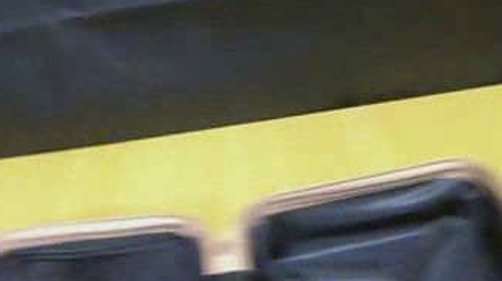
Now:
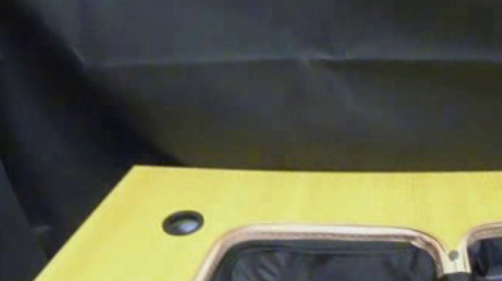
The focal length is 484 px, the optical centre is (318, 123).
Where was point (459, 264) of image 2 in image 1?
[231, 259]
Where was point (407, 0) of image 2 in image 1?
out of view
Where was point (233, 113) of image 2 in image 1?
out of view
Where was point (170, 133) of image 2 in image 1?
out of view
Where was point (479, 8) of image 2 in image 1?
out of view
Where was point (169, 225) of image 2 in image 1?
out of view
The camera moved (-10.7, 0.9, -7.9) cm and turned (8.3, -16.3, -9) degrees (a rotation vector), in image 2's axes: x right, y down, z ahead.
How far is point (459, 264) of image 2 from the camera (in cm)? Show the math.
In image 1: (231, 259)
Lens distortion: too large to triangulate
Depth ≈ 38.6 cm
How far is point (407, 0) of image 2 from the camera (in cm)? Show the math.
In image 1: out of view, so can't triangulate
Depth ≈ 53.8 cm
